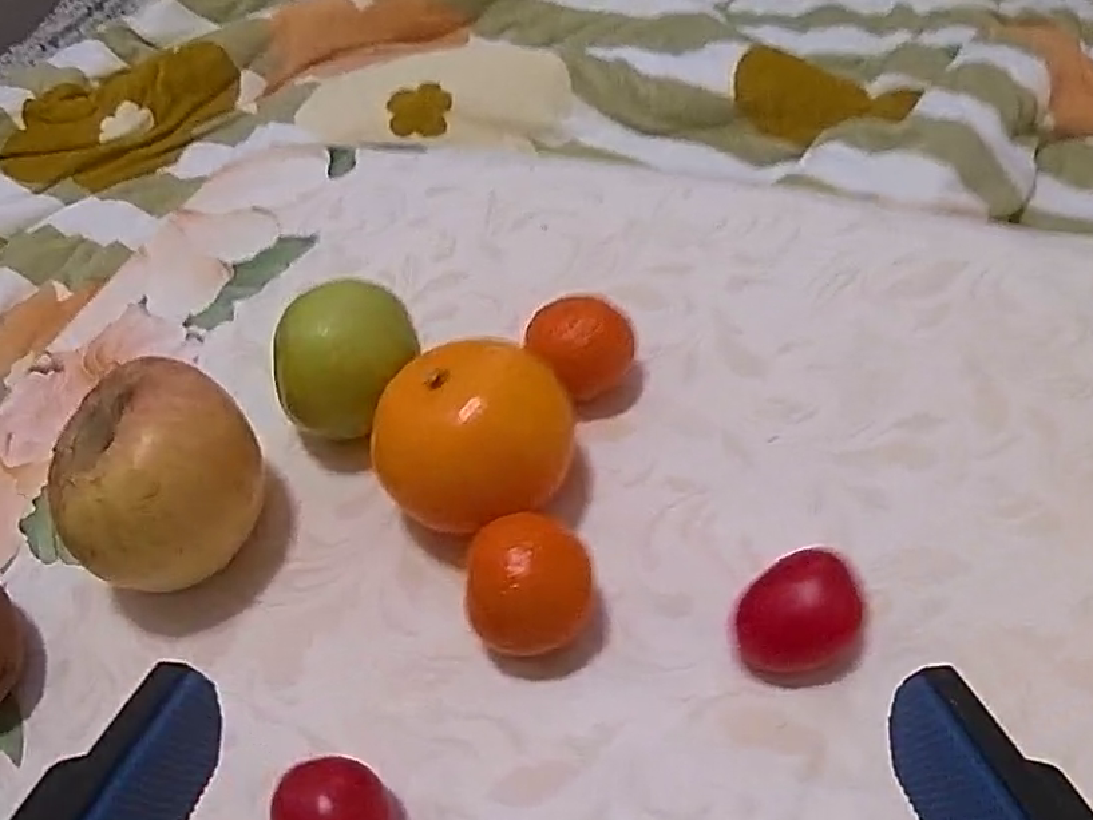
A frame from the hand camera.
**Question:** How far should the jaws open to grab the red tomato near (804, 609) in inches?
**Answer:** approximately 1.3 inches

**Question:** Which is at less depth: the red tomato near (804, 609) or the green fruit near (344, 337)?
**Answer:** the red tomato

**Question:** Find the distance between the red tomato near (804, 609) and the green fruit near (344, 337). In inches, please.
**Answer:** approximately 6.1 inches

